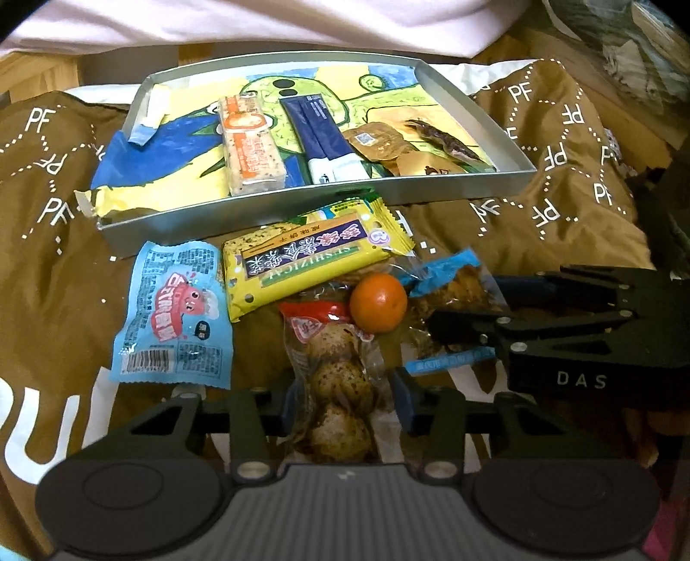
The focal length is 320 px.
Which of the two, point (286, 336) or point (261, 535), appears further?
point (286, 336)

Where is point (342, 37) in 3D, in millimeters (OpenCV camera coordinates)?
(-7, -341, 314)

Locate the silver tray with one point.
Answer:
[512,172]

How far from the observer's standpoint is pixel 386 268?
0.177 metres

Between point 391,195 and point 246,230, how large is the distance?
103 mm

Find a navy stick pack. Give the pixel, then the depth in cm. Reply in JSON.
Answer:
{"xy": [326, 138], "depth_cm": 24.7}

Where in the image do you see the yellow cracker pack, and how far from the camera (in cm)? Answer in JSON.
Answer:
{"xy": [311, 258], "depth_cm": 17.4}

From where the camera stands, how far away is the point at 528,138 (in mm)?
289

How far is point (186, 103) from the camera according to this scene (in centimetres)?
27.1

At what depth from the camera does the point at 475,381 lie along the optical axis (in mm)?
150

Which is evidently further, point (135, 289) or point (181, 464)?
point (135, 289)

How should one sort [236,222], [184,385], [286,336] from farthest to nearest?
[236,222] → [286,336] → [184,385]

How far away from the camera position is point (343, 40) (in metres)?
0.318

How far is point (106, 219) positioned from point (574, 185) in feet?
1.352

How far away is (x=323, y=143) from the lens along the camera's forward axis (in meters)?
0.243

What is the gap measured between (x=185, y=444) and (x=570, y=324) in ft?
0.478

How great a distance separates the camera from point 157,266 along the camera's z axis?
164 millimetres

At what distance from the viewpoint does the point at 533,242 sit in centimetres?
25.2

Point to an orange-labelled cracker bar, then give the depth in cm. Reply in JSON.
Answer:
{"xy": [250, 146], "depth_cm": 20.2}

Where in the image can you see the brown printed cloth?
(56, 276)

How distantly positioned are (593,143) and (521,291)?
10.51 inches

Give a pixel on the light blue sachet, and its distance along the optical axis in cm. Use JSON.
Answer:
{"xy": [172, 319], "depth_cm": 14.8}

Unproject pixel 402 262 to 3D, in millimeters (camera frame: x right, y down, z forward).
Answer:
(31, -21, 181)
